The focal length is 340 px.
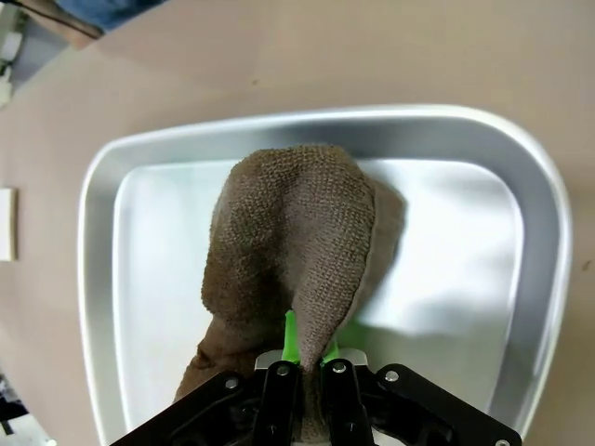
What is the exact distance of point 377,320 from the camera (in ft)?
0.494

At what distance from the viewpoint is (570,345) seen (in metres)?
0.110

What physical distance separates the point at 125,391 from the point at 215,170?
0.205 meters

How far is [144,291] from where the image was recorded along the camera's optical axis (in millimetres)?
223

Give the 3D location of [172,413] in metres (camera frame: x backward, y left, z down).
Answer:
(-0.076, 0.033, 0.048)

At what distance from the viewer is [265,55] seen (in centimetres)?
17.7

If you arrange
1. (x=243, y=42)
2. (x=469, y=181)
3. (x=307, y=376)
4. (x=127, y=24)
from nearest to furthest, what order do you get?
(x=307, y=376)
(x=469, y=181)
(x=243, y=42)
(x=127, y=24)

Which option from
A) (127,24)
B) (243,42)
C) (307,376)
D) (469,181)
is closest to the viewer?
(307,376)

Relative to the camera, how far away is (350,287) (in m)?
0.112

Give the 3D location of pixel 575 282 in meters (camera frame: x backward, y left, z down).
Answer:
(-0.110, -0.119, 0.022)

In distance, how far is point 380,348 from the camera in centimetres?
15.0

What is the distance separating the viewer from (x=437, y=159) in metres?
0.134

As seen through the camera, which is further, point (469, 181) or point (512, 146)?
point (469, 181)

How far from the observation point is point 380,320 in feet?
0.492

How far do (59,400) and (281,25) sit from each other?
507 mm

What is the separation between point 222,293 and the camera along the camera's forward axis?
0.130 meters

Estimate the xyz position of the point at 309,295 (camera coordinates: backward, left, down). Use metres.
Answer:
(-0.115, -0.004, 0.022)

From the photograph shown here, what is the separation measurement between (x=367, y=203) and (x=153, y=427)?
94 mm

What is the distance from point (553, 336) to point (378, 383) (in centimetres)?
7.4

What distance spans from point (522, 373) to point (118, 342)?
274 millimetres

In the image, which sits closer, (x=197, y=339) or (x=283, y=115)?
(x=283, y=115)

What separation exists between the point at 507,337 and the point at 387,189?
0.086 meters
